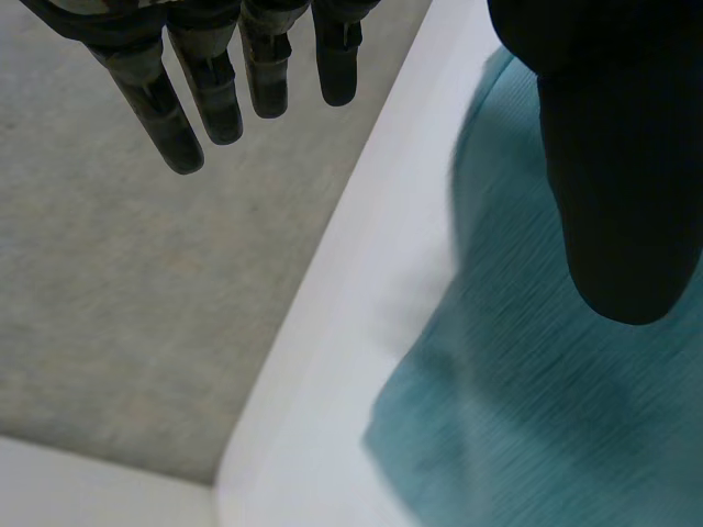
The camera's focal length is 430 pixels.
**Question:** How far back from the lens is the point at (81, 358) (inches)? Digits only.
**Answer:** 20.1

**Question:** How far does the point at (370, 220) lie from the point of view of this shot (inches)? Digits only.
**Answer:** 18.5

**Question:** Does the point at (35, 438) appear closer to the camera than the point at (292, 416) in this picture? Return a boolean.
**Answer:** false

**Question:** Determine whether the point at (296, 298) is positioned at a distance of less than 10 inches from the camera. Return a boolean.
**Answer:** false

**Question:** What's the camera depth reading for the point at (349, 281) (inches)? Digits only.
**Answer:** 17.6

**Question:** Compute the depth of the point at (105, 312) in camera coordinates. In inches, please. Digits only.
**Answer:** 20.3

